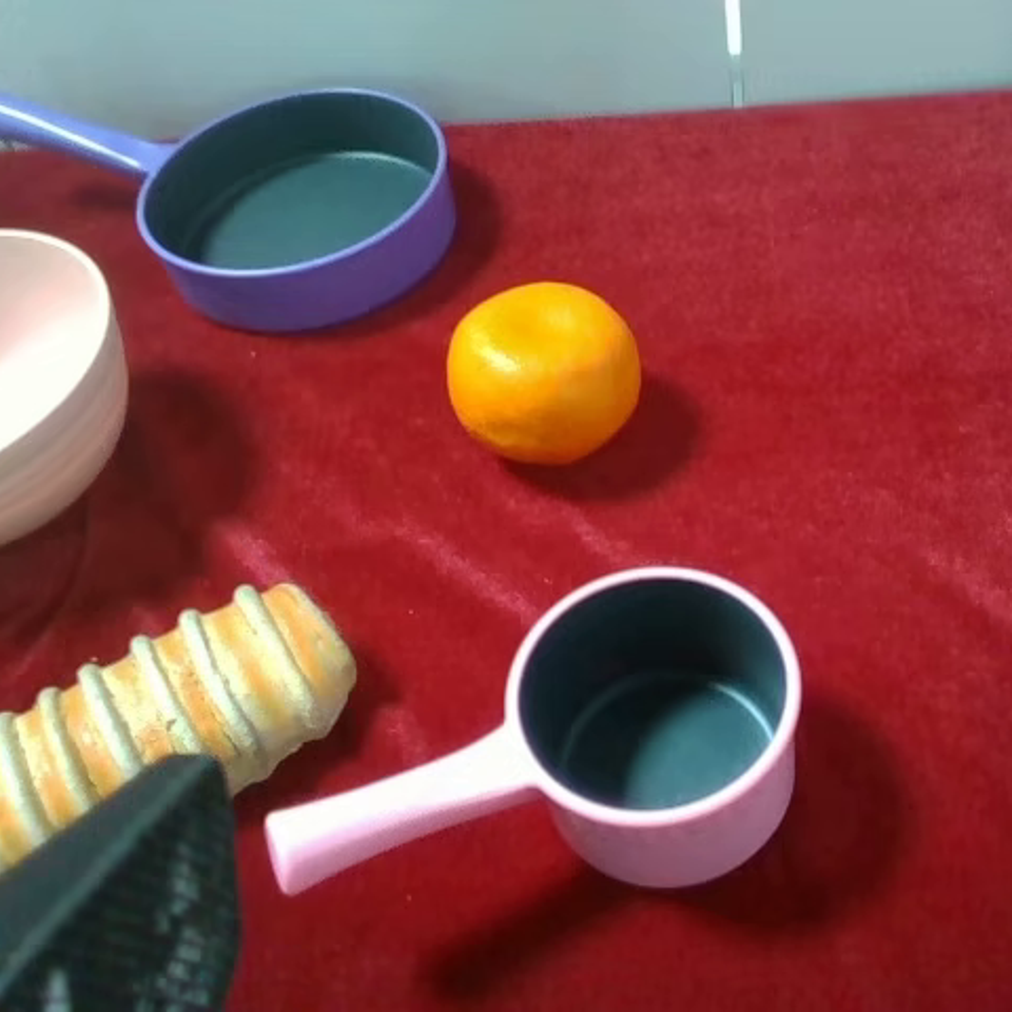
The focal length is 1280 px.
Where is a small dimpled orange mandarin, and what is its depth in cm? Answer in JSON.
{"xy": [542, 357], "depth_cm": 46.5}
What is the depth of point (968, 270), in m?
0.56
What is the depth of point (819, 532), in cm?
47.2
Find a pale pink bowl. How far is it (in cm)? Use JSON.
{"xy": [45, 370], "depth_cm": 54.6}
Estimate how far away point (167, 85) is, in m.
0.68
